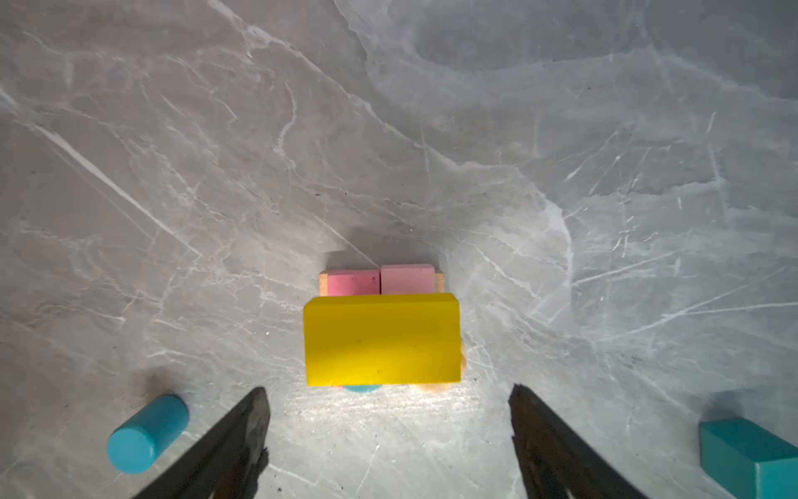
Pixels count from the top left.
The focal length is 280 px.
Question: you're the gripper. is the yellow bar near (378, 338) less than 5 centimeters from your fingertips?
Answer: Yes.

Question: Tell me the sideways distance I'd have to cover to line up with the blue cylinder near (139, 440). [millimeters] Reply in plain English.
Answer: In the left-right direction, the blue cylinder near (139, 440) is displaced from the claw by 145 millimeters left.

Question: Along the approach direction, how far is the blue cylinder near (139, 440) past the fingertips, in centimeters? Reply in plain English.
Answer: Moving straight along its axis, the tool tip reaches the level of the blue cylinder near (139, 440) after 3.7 centimeters.

